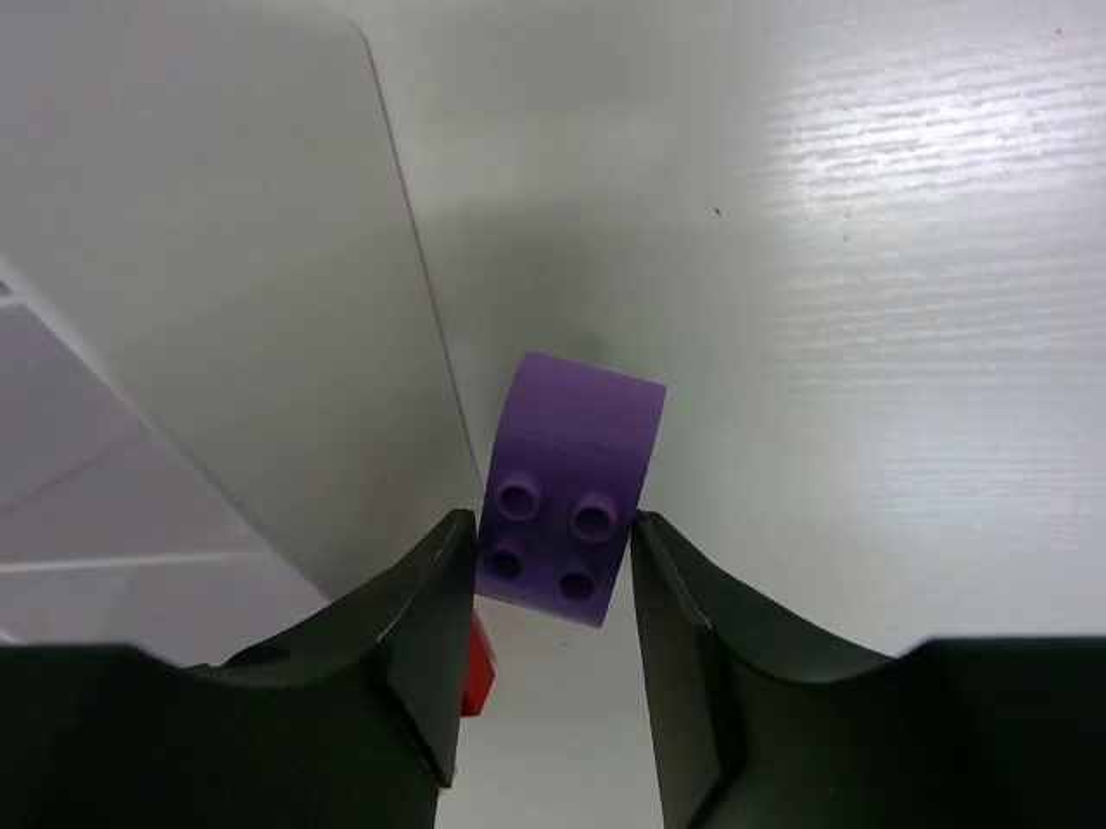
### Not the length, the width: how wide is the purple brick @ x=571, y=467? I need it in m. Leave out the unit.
0.031

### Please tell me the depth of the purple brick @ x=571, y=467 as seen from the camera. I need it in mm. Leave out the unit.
135

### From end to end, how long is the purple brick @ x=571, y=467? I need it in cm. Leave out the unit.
5.4

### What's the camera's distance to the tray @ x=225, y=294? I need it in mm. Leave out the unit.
109

